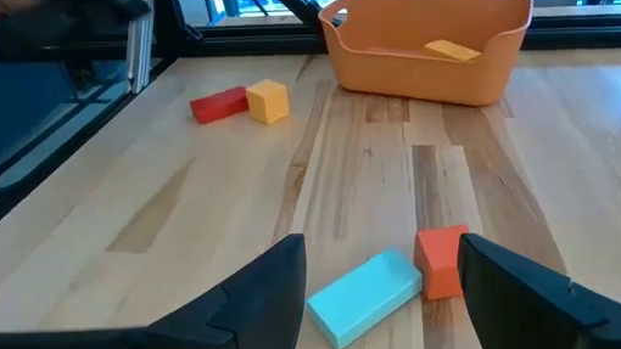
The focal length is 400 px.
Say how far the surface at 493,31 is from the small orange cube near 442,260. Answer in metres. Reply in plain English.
Straight line: 0.340 m.
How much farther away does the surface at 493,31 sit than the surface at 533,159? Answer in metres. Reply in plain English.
Estimated 0.126 m.
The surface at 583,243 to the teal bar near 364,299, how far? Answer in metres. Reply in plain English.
About 0.149 m apart.
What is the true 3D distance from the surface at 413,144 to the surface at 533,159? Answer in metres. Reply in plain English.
Somewhere around 0.100 m.
